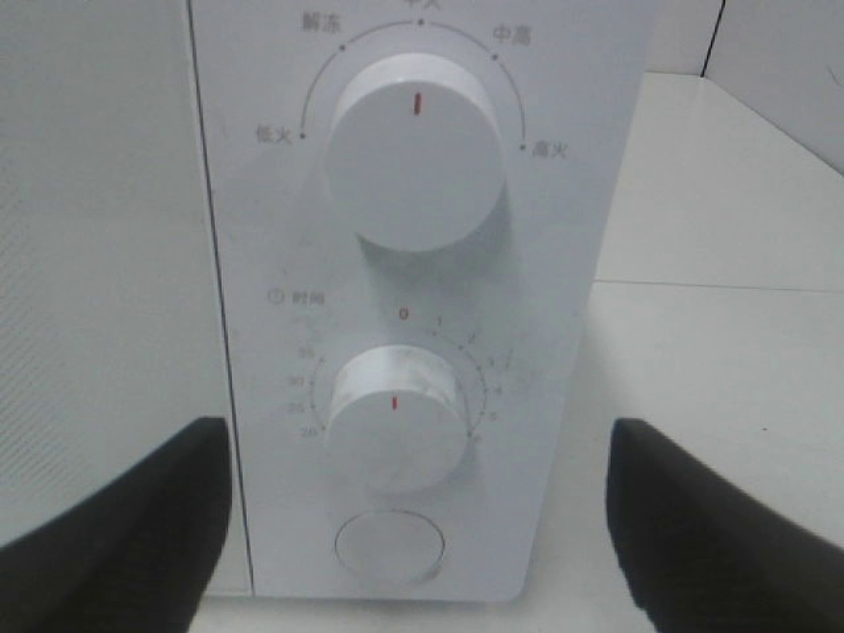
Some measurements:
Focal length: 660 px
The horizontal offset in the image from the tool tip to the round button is one centimetre to the left.
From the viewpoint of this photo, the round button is twenty-two centimetres away.
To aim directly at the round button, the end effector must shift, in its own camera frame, down.
